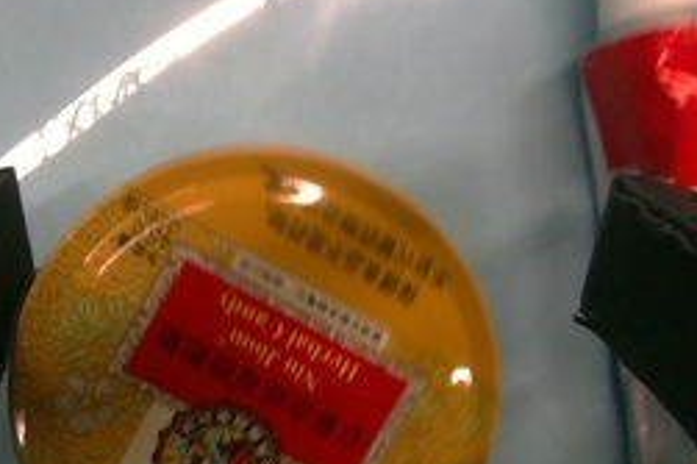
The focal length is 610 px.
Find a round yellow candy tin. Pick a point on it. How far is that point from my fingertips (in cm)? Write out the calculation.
Where the fingertips would meet: pixel (295, 226), depth ≈ 10.8 cm
Round yellow candy tin: pixel (254, 359), depth ≈ 8.1 cm
Forward = object depth − fingertip depth = 8.1 − 10.8 = -2.7 cm
Right of the fingertips ≈ -0.7 cm
Down from the fingertips ≈ 1.9 cm
Distance = √(forward² + right² + down²) = √((-2.7)² + (-0.7)² + 1.9²) = 3.4 cm
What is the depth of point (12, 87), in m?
0.10
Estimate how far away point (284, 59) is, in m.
0.11
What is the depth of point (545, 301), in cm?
11.1
